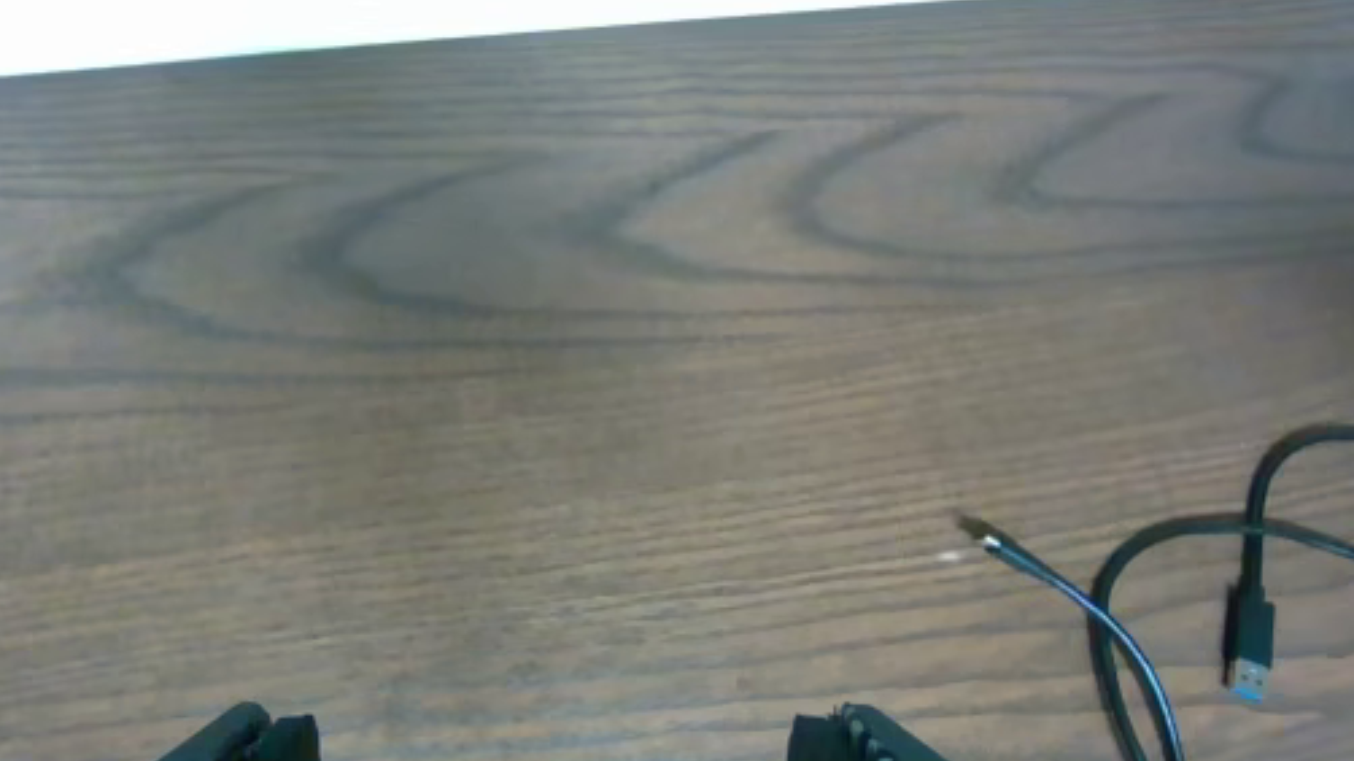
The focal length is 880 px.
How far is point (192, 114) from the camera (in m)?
0.365
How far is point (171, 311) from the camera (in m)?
0.340
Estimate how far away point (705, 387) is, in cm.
35.5
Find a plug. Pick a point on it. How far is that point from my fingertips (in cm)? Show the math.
Where the fingertips would meet: pixel (547, 757), depth ≈ 9.5 cm
Plug: pixel (1247, 630), depth ≈ 34.6 cm
Ahead = object depth - fingertip depth = 34.6 - 9.5 = 25.1 cm
Right of the fingertips ≈ 27.6 cm
Down from the fingertips ≈ 3.9 cm
Straight-line distance = sqrt(ahead^2 + right^2 + down^2) = sqrt(25.1^2 + 27.6^2 + 3.9^2) = 37.5 cm
